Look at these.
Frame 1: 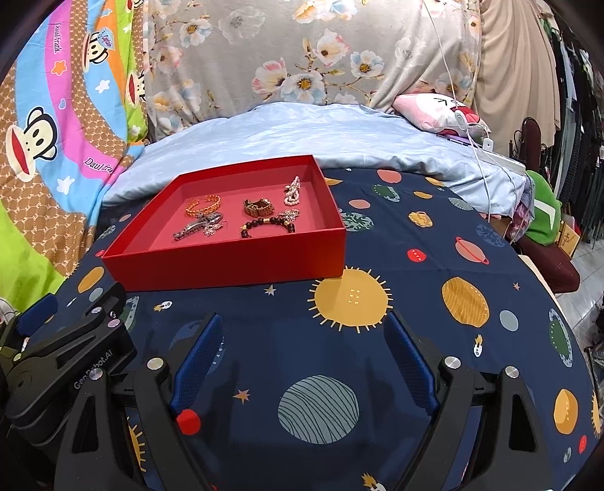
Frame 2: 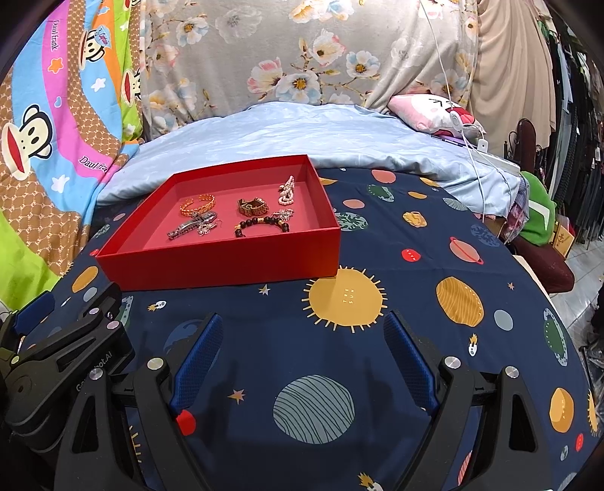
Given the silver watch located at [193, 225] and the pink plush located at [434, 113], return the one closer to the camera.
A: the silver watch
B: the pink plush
A
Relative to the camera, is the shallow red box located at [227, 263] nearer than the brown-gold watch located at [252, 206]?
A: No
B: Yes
B
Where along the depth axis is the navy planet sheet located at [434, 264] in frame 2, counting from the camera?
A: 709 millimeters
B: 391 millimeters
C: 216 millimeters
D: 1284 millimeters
C
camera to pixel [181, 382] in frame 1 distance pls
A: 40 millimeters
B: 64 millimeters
B
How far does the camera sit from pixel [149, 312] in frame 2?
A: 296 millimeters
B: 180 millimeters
B
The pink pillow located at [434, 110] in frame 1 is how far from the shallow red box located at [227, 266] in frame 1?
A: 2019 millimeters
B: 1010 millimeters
B
